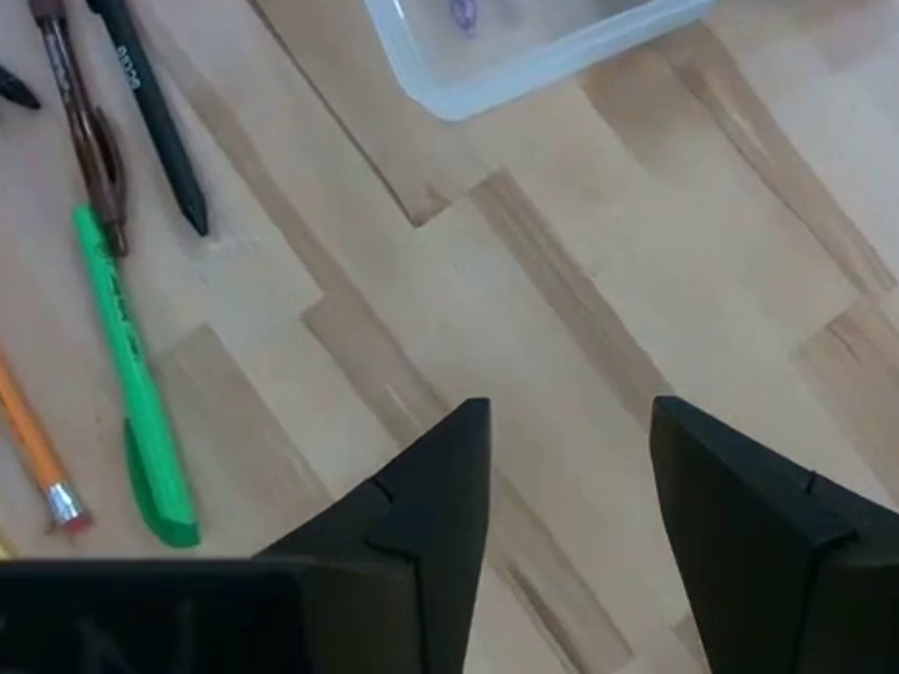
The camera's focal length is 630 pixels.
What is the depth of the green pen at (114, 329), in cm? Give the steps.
Physical size ≈ 13.5 cm
Endpoints: (80, 207), (176, 546)
Apparent size = √((176 - 80)² + (546 - 207)²) = 352 px
Distance from the camera = focal length × physical size / apparent size = 630 × 13.5 / 352 = 24.2 cm
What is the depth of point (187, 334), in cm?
24.4
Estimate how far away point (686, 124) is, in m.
0.254
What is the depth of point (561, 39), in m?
0.255
